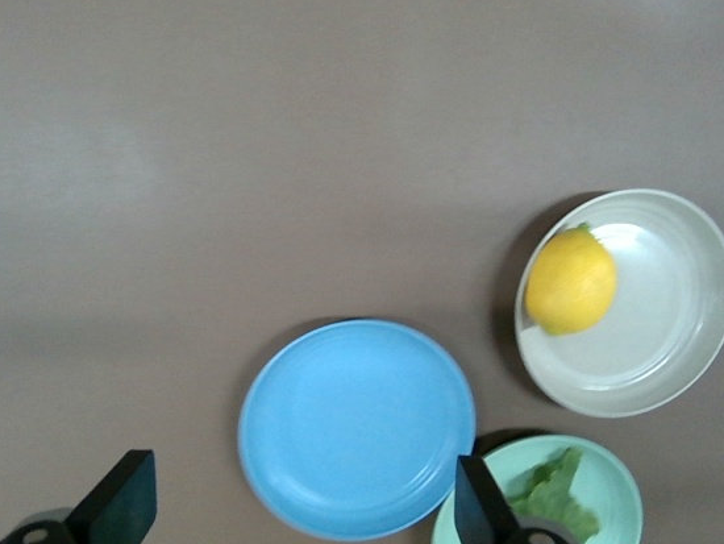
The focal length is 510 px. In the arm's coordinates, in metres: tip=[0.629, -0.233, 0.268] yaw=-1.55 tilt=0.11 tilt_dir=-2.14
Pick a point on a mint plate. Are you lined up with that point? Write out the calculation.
Mint plate: at (616, 472)
Where the gripper would land: (297, 313)
Error right in the picture ≈ 0.282 m
Error up in the picture ≈ -0.154 m
Picture right, in the arm's axes = (cos(yaw), sin(yaw)) = (cos(-1.55), sin(-1.55)) = (0.021, -1.000)
Picture up, in the arm's axes = (-sin(yaw), cos(yaw)) = (1.000, 0.021)
Move = error right * picture right + error up * picture up = 0.282 * (0.021, -1.000) + (-0.154) * (1.000, 0.021) = (-0.148, -0.285) m
New position = tip + move = (0.629, -0.233) + (-0.148, -0.285) = (0.481, -0.518) m
Distance to move = sqrt((-0.148)^2 + (-0.285)^2) = 0.321 m
Lined up (within 0.02 m)? 0.321 >= 0.02, so no
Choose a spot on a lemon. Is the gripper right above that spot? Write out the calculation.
Lemon: at (570, 281)
Where the gripper would land: (297, 313)
Error right in the picture ≈ 0.206 m
Error up in the picture ≈ 0.029 m
Picture right, in the arm's axes = (cos(yaw), sin(yaw)) = (cos(-1.55), sin(-1.55)) = (0.021, -1.000)
Picture up, in the arm's axes = (-sin(yaw), cos(yaw)) = (1.000, 0.021)
Move = error right * picture right + error up * picture up = 0.206 * (0.021, -1.000) + 0.029 * (1.000, 0.021) = (0.033, -0.205) m
New position = tip + move = (0.629, -0.233) + (0.033, -0.205) = (0.662, -0.438) m
Distance to move = sqrt(0.033^2 + (-0.205)^2) = 0.208 m
Lined up (within 0.02 m)? 0.208 >= 0.02, so no
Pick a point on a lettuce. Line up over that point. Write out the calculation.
Lettuce: at (552, 493)
Where the gripper would land: (297, 313)
Error right in the picture ≈ 0.223 m
Error up in the picture ≈ -0.171 m
Picture right, in the arm's axes = (cos(yaw), sin(yaw)) = (cos(-1.55), sin(-1.55)) = (0.021, -1.000)
Picture up, in the arm's axes = (-sin(yaw), cos(yaw)) = (1.000, 0.021)
Move = error right * picture right + error up * picture up = 0.223 * (0.021, -1.000) + (-0.171) * (1.000, 0.021) = (-0.166, -0.227) m
New position = tip + move = (0.629, -0.233) + (-0.166, -0.227) = (0.463, -0.460) m
Distance to move = sqrt((-0.166)^2 + (-0.227)^2) = 0.281 m
Lined up before the move (within 0.02 m)? 0.281 >= 0.02, so no
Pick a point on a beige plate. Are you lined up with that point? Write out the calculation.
Beige plate: at (670, 353)
Where the gripper would land: (297, 313)
Error right in the picture ≈ 0.331 m
Error up in the picture ≈ -0.048 m
Picture right, in the arm's axes = (cos(yaw), sin(yaw)) = (cos(-1.55), sin(-1.55)) = (0.021, -1.000)
Picture up, in the arm's axes = (-sin(yaw), cos(yaw)) = (1.000, 0.021)
Move = error right * picture right + error up * picture up = 0.331 * (0.021, -1.000) + (-0.048) * (1.000, 0.021) = (-0.041, -0.332) m
New position = tip + move = (0.629, -0.233) + (-0.041, -0.332) = (0.588, -0.565) m
Distance to move = sqrt((-0.041)^2 + (-0.332)^2) = 0.335 m
Lined up (within 0.02 m)? 0.335 >= 0.02, so no
